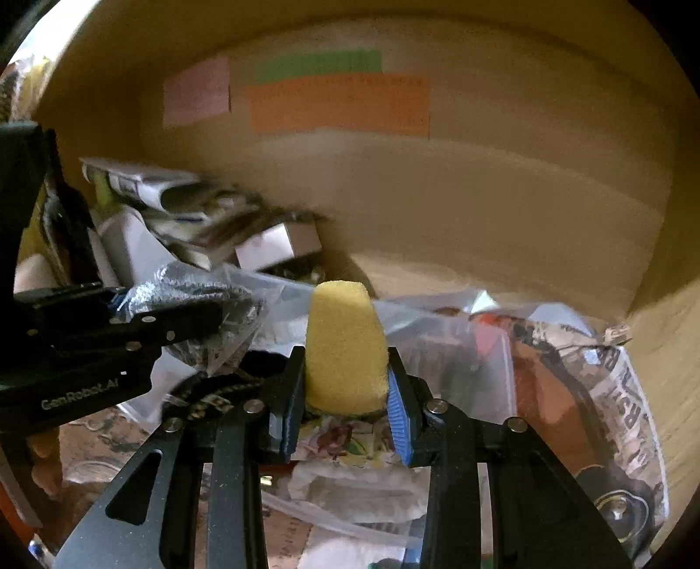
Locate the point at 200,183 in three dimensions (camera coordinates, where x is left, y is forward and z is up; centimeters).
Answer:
(17.2, 27.5, 12.8)

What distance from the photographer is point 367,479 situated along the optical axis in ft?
0.398

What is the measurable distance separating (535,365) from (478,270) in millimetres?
131

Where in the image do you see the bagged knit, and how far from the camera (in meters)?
(196, 298), 0.137 meters

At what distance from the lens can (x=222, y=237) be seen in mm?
266

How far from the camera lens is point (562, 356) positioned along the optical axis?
0.823ft

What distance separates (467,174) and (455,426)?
0.770 ft

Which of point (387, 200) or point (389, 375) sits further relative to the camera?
point (387, 200)

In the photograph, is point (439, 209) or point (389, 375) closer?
point (389, 375)

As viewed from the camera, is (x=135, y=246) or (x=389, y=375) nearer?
(x=389, y=375)

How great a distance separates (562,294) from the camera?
0.792 ft

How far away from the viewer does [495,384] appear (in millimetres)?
165

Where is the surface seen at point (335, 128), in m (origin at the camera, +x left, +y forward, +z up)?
(0.008, 0.243, 0.166)

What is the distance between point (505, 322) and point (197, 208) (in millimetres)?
386

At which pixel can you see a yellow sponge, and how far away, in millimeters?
(346, 345), 116 millimeters

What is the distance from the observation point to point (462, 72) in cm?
16.7

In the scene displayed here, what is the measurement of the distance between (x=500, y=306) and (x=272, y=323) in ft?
0.841

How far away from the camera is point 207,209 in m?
0.261

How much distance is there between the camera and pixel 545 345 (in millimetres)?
269
